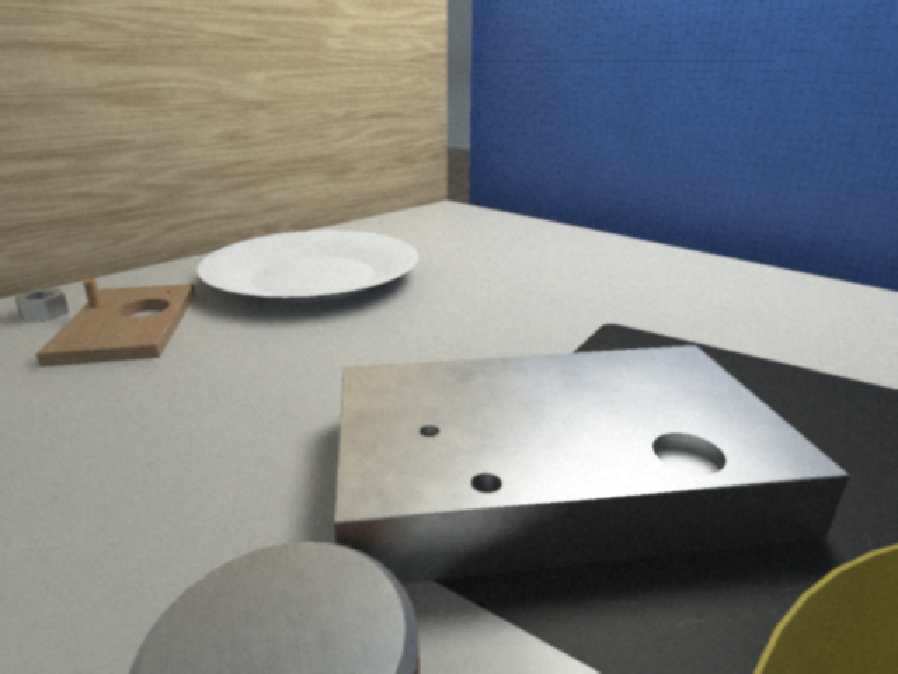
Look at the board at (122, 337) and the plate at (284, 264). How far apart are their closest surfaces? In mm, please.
12 mm.

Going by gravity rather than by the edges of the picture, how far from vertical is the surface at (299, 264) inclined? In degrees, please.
89 deg.

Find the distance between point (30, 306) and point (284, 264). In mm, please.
219 mm.

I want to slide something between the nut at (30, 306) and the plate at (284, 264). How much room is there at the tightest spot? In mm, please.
105 mm.

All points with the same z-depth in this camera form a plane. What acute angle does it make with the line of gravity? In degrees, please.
25 deg.

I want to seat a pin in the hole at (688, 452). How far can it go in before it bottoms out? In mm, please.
10 mm.

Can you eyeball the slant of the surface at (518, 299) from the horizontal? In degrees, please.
0 deg.

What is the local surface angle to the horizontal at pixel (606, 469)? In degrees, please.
0 deg.

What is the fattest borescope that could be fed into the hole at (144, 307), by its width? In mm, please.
39 mm.

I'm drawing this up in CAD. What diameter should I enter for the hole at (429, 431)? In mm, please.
10 mm.

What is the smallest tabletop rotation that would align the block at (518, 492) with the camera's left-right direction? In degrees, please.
8 deg.

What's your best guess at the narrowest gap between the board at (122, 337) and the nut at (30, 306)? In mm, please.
18 mm.

